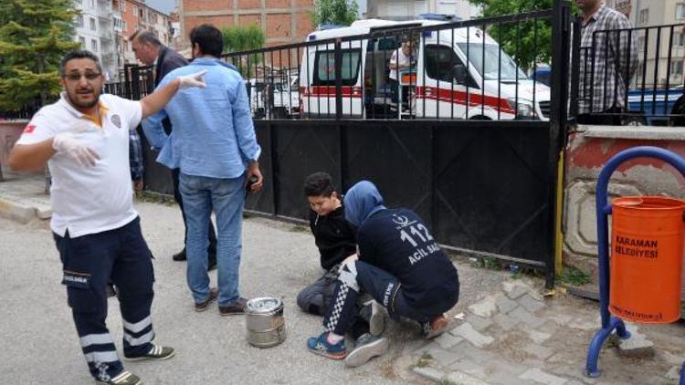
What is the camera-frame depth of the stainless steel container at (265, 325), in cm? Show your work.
Edge pixels: (266, 296), (266, 348)
Actual span parallel to the image plane ≈ 32.7 cm
Apparent span = 348 − 296 = 52 px
Focal length ≈ 570 px
Distance = focal length × actual span / apparent span = 570 × 32.7 / 52 = 358.4 cm
